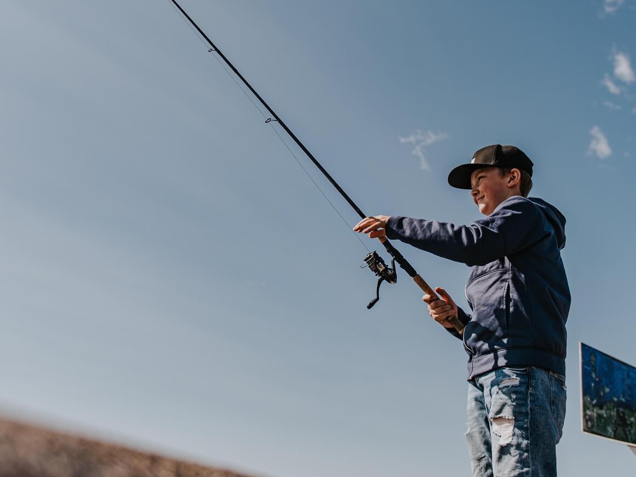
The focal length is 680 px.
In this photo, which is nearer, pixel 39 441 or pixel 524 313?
pixel 39 441

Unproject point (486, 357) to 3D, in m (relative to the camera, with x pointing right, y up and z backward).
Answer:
(0.61, -0.43, -2.38)

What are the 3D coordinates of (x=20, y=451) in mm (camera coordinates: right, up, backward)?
(-209, -150, -495)

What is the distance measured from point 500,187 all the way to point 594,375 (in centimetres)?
534

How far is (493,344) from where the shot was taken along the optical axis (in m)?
2.38

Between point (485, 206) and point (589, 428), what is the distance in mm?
4931

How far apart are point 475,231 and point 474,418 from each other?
698mm

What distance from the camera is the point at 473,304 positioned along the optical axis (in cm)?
262

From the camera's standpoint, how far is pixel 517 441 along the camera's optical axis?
84.1 inches

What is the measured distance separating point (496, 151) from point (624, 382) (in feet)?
19.9

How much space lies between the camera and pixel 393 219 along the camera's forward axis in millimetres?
2791

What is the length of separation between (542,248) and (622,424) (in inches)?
224

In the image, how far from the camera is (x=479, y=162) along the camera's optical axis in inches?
117

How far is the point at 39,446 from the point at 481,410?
7.09 ft

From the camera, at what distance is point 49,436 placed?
0.54 metres

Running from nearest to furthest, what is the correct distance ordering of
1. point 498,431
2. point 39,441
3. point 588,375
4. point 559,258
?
point 39,441
point 498,431
point 559,258
point 588,375

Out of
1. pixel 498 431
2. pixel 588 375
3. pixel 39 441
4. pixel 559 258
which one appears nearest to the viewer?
pixel 39 441

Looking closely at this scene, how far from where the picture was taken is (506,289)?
2.46 metres

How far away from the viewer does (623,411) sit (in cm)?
747

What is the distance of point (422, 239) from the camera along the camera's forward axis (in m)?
2.62

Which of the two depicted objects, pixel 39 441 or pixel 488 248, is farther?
pixel 488 248

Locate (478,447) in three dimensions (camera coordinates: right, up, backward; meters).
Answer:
(0.59, -0.76, -2.45)

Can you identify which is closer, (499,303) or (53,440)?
(53,440)
